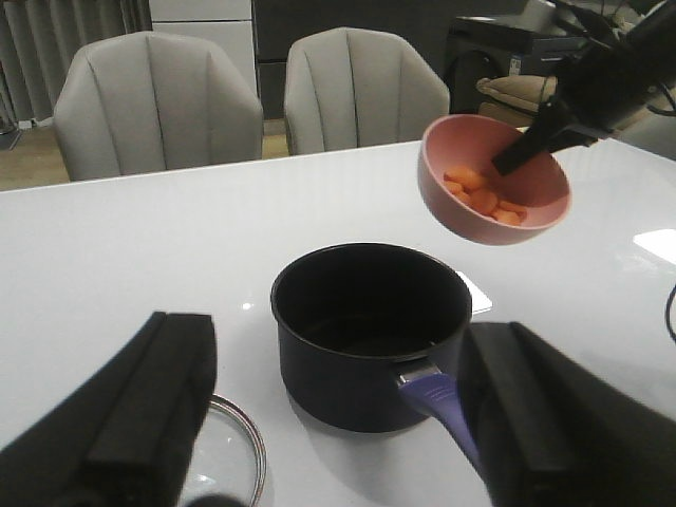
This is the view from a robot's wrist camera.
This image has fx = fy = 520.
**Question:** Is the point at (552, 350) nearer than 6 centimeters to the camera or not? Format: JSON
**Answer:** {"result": false}

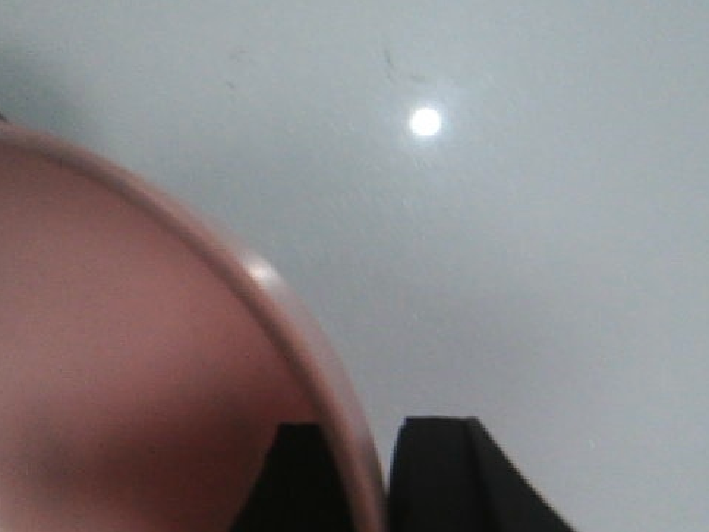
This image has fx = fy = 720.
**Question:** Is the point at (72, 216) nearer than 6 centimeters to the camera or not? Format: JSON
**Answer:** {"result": false}

